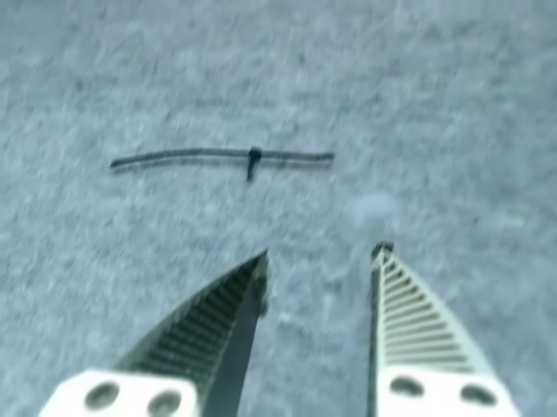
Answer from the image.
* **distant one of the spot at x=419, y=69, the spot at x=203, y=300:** The spot at x=419, y=69.
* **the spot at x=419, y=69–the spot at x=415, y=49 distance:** 1 cm.
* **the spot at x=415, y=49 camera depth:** 16 cm.
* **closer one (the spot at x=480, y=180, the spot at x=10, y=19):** The spot at x=480, y=180.
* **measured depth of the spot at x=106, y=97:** 21 cm.
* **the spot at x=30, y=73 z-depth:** 23 cm.
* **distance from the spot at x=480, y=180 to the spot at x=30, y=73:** 25 cm.
